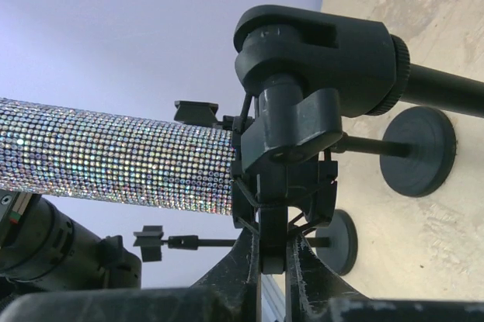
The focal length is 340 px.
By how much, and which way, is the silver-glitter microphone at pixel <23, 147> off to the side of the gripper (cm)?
10 centimetres left.
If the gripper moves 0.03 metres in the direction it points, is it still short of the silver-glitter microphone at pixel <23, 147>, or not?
No.
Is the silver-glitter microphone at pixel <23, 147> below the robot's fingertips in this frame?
No.
